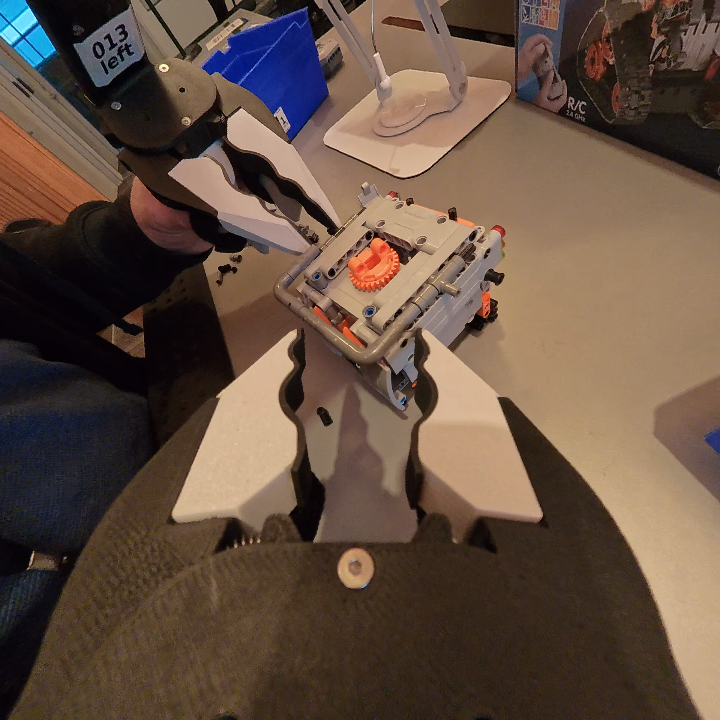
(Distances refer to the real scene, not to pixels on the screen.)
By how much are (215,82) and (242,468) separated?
0.256 m

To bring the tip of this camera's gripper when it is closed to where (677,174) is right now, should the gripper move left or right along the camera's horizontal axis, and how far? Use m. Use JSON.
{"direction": "right", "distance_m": 0.244}

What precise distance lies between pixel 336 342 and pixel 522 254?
0.196 meters

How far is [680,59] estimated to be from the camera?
0.197 m

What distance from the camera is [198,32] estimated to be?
13.861 ft

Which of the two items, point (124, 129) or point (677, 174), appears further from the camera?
point (677, 174)

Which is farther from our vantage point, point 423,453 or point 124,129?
point 124,129

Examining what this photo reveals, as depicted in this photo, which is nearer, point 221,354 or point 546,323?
point 546,323

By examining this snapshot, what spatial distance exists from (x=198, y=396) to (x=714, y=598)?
0.369 meters

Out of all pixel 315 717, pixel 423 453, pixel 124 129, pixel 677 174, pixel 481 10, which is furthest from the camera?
pixel 481 10

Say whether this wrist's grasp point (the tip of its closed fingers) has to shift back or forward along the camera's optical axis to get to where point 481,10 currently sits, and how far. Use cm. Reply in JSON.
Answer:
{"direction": "forward", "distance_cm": 30.1}

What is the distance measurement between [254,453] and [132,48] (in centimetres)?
25.6

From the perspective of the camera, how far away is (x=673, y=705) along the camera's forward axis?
40 mm

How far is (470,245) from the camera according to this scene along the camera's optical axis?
0.154m

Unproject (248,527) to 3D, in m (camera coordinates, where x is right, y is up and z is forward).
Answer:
(-0.024, -0.035, 0.064)

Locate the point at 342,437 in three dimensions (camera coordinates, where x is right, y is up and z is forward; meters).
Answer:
(-0.014, -0.062, 0.244)

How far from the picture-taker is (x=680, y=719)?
0.039 metres

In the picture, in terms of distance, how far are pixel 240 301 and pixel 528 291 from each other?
1.019 ft

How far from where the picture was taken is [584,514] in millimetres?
62

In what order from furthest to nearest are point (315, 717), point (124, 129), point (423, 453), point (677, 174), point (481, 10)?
point (481, 10)
point (677, 174)
point (124, 129)
point (423, 453)
point (315, 717)

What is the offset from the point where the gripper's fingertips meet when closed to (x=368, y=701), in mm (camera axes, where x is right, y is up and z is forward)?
(1, -57, -115)

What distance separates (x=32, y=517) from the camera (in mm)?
171

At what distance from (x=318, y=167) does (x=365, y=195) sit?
5.57 inches

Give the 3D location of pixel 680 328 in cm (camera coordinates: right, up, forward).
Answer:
(20.1, 2.0, 19.0)

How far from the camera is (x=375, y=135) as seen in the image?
41.2 centimetres

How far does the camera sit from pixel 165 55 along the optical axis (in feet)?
13.283

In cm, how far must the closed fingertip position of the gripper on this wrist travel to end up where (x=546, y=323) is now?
15.4
